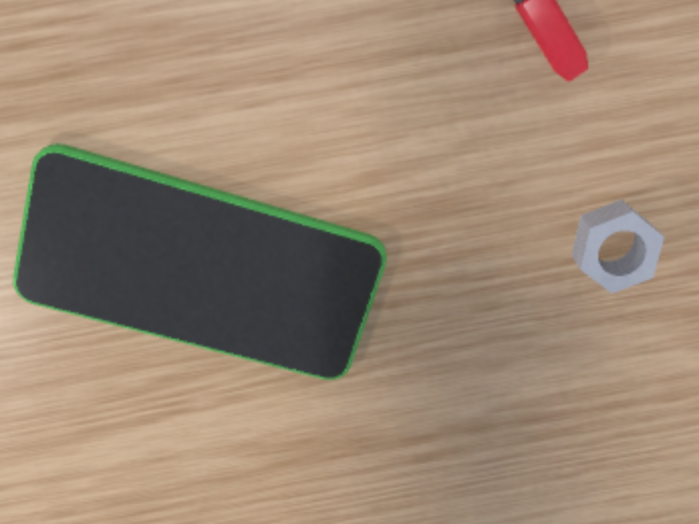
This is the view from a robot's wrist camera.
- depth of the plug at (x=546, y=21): 12.7 inches.
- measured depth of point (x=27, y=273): 14.4 inches.
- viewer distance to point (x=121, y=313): 14.7 inches.
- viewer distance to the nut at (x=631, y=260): 14.2 inches.
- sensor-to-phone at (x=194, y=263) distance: 14.3 inches.
